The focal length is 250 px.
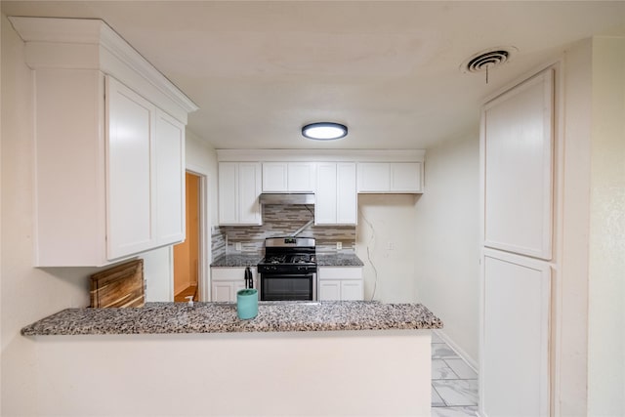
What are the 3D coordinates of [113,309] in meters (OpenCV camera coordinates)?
(-1.02, 0.52, 1.28)

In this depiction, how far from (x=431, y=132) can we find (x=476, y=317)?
6.31ft

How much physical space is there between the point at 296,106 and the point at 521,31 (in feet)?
4.34

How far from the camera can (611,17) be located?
3.30 ft

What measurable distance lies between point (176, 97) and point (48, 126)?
70cm

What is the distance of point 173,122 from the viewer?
162 centimetres

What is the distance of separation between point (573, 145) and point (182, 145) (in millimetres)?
2236

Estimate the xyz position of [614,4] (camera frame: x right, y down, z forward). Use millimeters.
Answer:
(1154, -780, 950)

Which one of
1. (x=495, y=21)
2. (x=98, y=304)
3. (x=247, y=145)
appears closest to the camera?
(x=495, y=21)

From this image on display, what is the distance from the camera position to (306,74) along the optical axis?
140cm

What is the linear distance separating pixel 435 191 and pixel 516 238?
185 centimetres

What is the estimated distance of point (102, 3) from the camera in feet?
3.09

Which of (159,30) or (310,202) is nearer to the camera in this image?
(159,30)

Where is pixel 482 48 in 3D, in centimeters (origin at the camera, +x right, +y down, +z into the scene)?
(81, -76, 119)

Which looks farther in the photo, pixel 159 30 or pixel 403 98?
pixel 403 98

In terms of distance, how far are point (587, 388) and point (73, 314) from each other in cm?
241

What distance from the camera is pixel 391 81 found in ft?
4.95

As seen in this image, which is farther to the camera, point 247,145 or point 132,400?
point 247,145

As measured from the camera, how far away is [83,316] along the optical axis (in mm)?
1166

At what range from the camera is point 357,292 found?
3.29m

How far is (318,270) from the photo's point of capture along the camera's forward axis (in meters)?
3.26

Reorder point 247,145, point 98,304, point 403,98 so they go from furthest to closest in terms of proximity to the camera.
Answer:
point 247,145 → point 403,98 → point 98,304

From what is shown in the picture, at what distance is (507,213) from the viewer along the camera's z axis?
154 centimetres
